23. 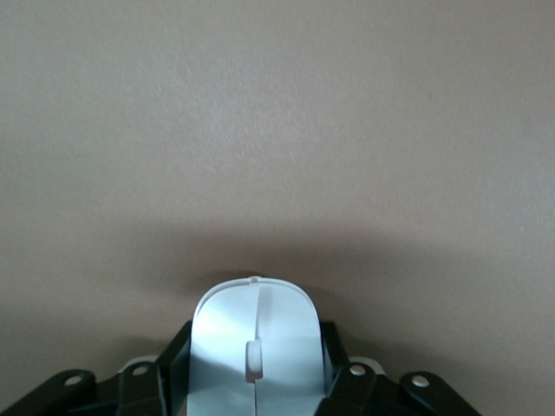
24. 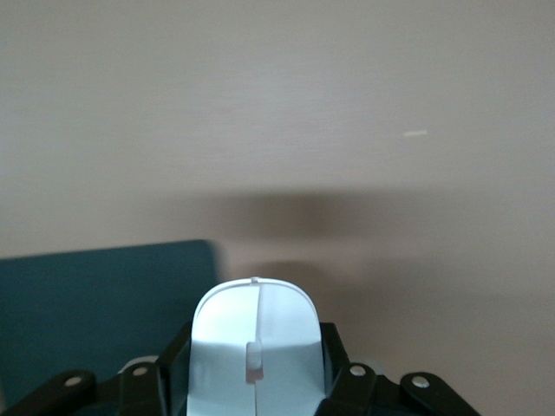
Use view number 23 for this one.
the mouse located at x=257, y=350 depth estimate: 12.8 cm
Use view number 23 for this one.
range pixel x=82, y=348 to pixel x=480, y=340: 19.0 cm
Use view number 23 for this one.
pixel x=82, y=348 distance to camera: 15.6 cm
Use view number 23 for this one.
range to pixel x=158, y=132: 14.9 cm
